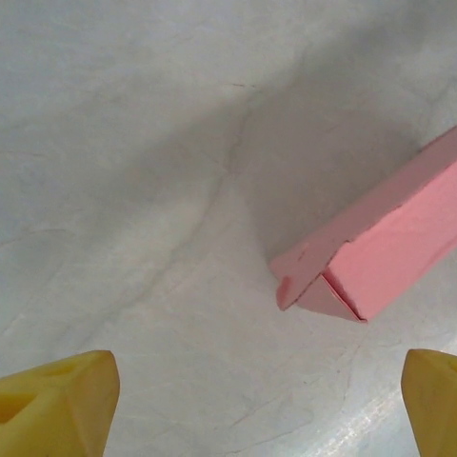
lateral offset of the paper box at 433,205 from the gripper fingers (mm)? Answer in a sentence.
Centering the tool tip on the paper box at 433,205 calls for a sideways translation of 83mm right.
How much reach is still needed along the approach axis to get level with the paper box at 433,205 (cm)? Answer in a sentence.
Counting only the direction the gripper points, the paper box at 433,205 is ahead of the jaw tips by 9.4cm.
